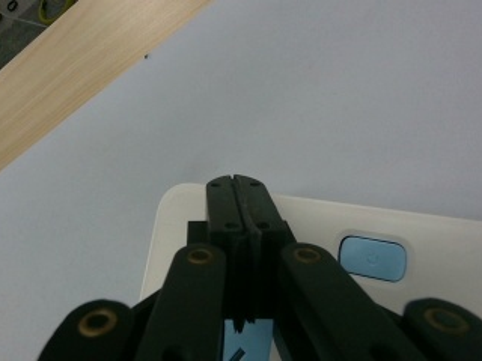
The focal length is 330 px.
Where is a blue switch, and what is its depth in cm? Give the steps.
Pixel: (371, 257)
Edges: (370, 276), (376, 239)
Apparent size = √((376 − 370)² + (276 − 239)²) = 37 px
Real size ≈ 1.1 cm
Depth = focal length × real size ÷ apparent size = 330 × 1.1 ÷ 37 = 9.8 cm
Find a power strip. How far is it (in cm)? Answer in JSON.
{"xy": [464, 253], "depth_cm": 9.0}
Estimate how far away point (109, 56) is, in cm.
21.7
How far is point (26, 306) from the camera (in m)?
0.171
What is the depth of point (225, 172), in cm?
15.0
